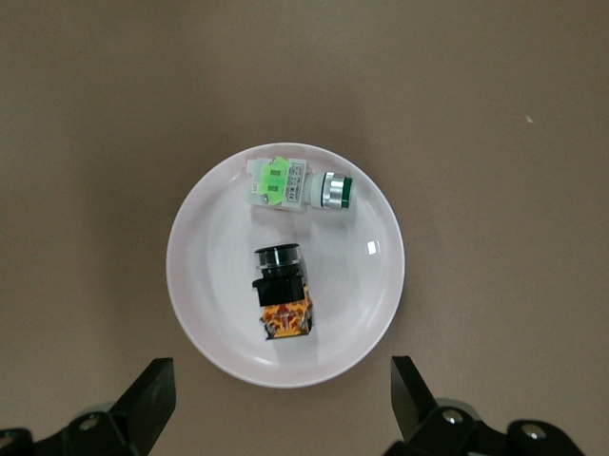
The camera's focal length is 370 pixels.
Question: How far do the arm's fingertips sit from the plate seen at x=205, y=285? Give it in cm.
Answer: 16 cm.

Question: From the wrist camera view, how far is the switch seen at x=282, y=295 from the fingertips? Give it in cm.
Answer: 10 cm.

